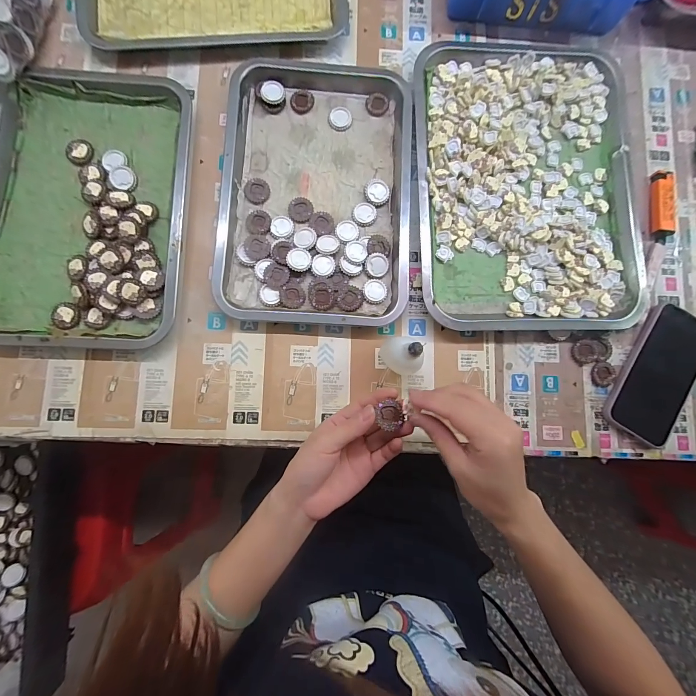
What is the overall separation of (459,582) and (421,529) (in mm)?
78

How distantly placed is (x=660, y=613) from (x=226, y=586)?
158.1 cm

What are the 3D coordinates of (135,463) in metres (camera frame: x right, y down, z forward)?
(-0.434, 0.235, 0.657)

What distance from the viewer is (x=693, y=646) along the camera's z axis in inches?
42.75

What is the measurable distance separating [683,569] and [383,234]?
1567 mm

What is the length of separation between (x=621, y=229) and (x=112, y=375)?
610mm

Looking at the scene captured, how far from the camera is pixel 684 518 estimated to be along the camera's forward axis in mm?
1069

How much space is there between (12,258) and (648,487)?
1.572 metres

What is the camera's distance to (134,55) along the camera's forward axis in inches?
15.33

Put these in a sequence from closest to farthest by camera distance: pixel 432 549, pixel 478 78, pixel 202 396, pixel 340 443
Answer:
1. pixel 340 443
2. pixel 202 396
3. pixel 478 78
4. pixel 432 549

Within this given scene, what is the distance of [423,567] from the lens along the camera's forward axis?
0.466 m

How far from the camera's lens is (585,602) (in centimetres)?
25.7

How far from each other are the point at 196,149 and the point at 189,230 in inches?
3.96

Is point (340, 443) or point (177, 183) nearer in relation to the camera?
point (340, 443)

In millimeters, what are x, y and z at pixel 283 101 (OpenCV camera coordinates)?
(-77, -296, 388)

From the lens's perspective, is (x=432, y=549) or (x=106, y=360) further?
(x=432, y=549)

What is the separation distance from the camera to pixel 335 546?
51.5 cm

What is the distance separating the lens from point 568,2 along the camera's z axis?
0.400m

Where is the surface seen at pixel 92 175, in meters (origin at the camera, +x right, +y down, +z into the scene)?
(-0.287, -0.194, 0.363)

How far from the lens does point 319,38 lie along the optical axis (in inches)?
15.76

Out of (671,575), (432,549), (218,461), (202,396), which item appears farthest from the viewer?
(671,575)

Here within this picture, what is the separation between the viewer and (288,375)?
35.8cm

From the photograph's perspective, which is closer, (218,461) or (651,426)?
(651,426)
